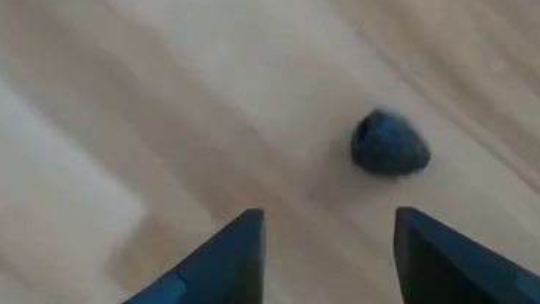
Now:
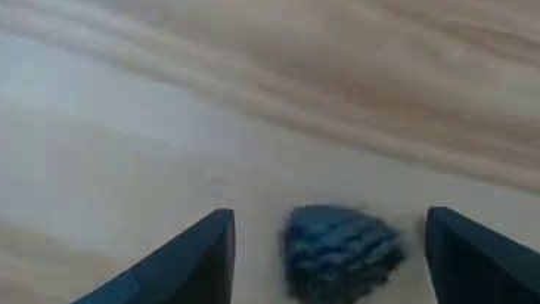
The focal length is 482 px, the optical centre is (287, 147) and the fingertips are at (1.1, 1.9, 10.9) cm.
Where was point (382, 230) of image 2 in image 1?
[418, 141]
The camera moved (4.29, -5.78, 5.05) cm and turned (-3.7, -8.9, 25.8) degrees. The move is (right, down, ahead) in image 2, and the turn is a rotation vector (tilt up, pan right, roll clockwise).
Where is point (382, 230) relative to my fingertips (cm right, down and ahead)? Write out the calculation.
Match in image 1: (418, 141)
Lens distortion: small
Corrected for the turn = (418, 141) rotated by (3.7, 8.9, -25.8) degrees = (477, 32)
Parallax in y = 32 - 230 = -198 px
Pixels from centre = 32 - 147 = -115 px
Depth = (focal length · move down - pixels from centre · move ahead) / parallax = (482 · (-5.78) - (-115) · 5.05) / (-198) = (-2785.96 - (-580.75)) / (-198) = -2205.21 / (-198) = 11.1 cm
Right of the camera = (x - centre x) · depth / focal length = (382 - 287) · 11.1 / 482 = 2.2 cm
Down from the camera = (y - centre y) · depth / focal length = (230 - 147) · 11.1 / 482 = 1.9 cm
From the fingertips = (right, down, depth) - fingertips = (2.2, 1.9, 11.1) - (1.1, 1.9, 10.9) = (1.1, 0.0, 0.2) cm
Would the fingertips close on that exact spot? yes
